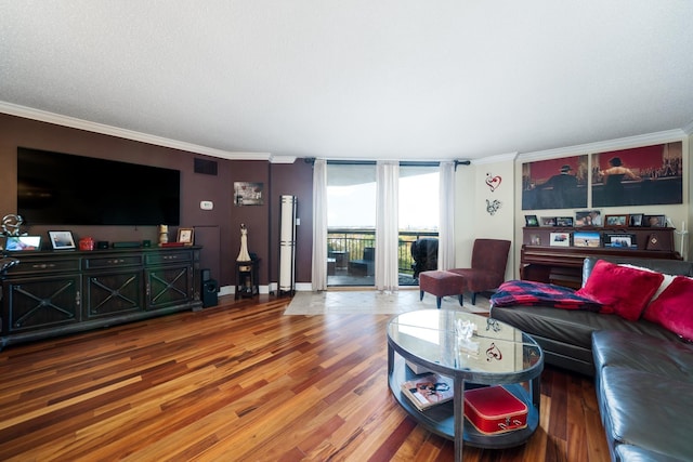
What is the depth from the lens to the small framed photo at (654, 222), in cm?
313.5
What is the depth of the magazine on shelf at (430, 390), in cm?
150.8
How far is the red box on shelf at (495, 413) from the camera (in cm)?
127.9
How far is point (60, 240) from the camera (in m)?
2.670
